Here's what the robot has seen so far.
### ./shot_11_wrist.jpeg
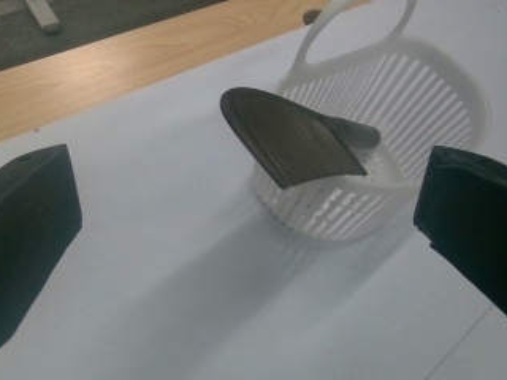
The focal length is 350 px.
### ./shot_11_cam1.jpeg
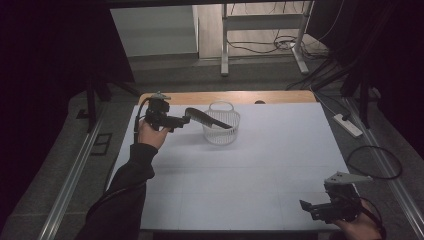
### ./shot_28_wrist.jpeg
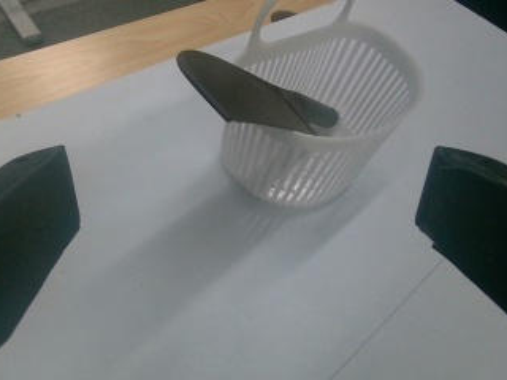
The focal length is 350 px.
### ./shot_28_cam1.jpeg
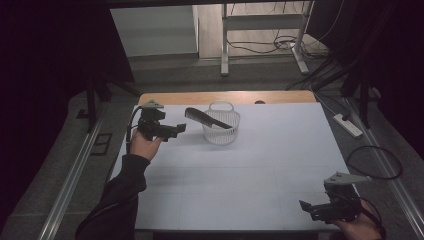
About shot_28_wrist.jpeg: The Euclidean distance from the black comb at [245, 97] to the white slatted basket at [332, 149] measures 6.6 centimeters.
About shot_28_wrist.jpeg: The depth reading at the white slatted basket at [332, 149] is 20.4 centimeters.
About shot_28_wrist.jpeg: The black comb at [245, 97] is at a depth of 16.5 centimeters.
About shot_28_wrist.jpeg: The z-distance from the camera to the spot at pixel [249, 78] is 19.5 centimeters.
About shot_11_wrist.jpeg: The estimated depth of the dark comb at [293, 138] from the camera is 14.5 centimeters.
